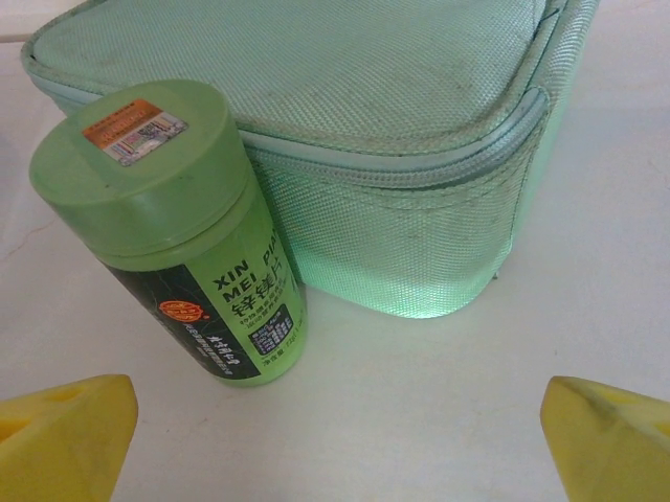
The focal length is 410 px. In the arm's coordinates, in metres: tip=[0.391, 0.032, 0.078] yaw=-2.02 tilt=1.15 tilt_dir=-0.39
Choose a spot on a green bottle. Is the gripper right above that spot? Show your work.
Green bottle: pixel (144, 172)
Spot straight below the gripper: (360, 461)
Gap right in the image ≈ -0.039 m
Gap up in the image ≈ 0.037 m
Image right, in the arm's axes = (cos(yaw), sin(yaw)) = (cos(-2.02), sin(-2.02)) = (-0.434, -0.901)
Image up, in the arm's axes = (-sin(yaw), cos(yaw)) = (0.901, -0.434)
Move = gap right · image right + gap up · image up = -0.039 · (-0.434, -0.901) + 0.037 · (0.901, -0.434) = (0.050, 0.019) m
Target = tip + move = (0.391, 0.032) + (0.050, 0.019) = (0.441, 0.051) m
Length of the move = √(0.050² + 0.019²) = 0.053 m
Lined up (within 0.02 m)? 0.053 ≥ 0.02, so no
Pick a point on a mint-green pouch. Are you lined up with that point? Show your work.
Mint-green pouch: pixel (396, 119)
Spot straight below the gripper: (360, 461)
Gap right in the image ≈ 0.019 m
Gap up in the image ≈ 0.069 m
Image right, in the arm's axes = (cos(yaw), sin(yaw)) = (cos(-2.02), sin(-2.02)) = (-0.434, -0.901)
Image up, in the arm's axes = (-sin(yaw), cos(yaw)) = (0.901, -0.434)
Move = gap right · image right + gap up · image up = 0.019 · (-0.434, -0.901) + 0.069 · (0.901, -0.434) = (0.054, -0.047) m
Target = tip + move = (0.391, 0.032) + (0.054, -0.047) = (0.445, -0.015) m
Length of the move = √(0.054² + (-0.047)²) = 0.072 m
Lined up (within 0.02 m)? 0.072 ≥ 0.02, so no
